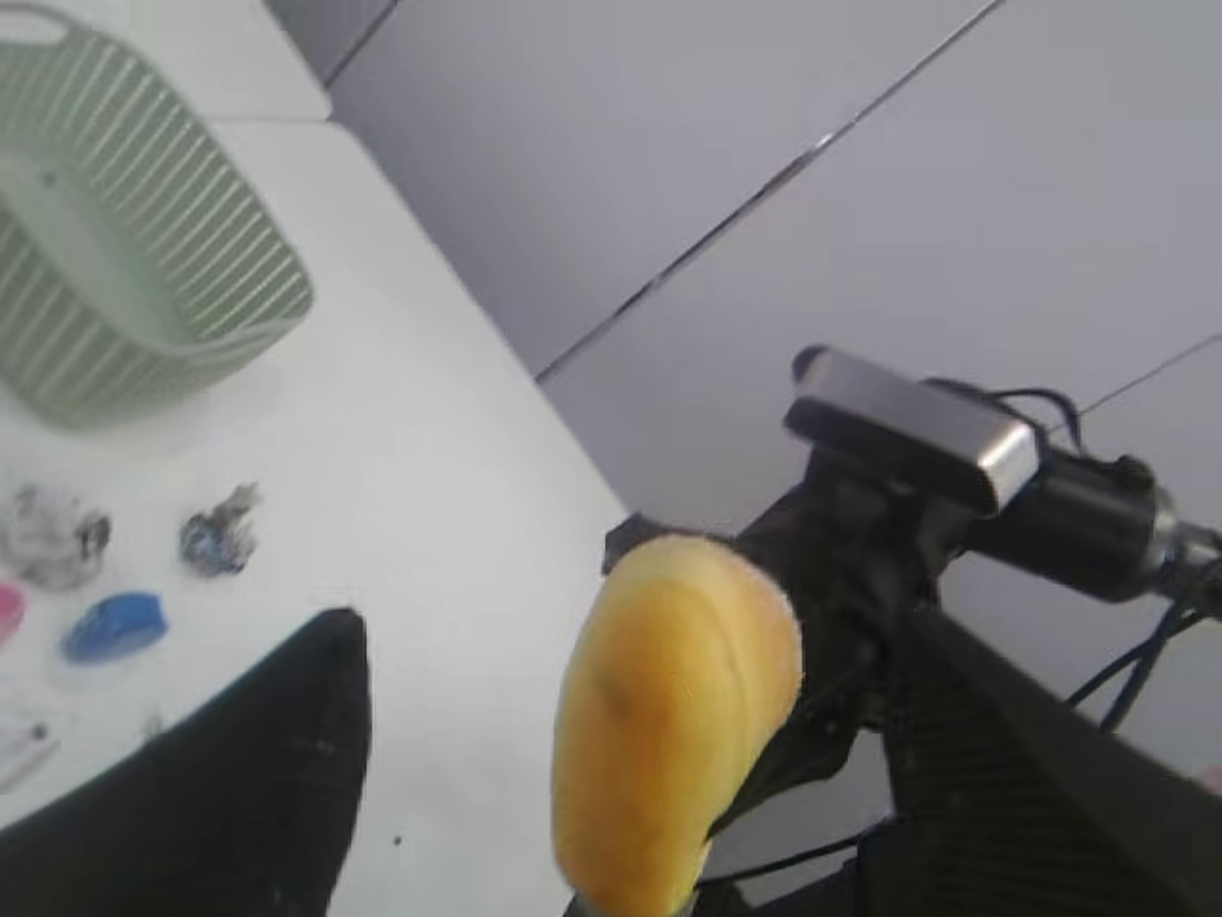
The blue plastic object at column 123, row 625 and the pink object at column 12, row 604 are 46mm apart.
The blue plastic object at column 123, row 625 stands 36mm high.
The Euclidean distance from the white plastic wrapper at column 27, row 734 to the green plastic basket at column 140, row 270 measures 307mm.
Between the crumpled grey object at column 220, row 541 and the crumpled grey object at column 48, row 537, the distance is 90mm.
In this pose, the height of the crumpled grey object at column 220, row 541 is 37mm.
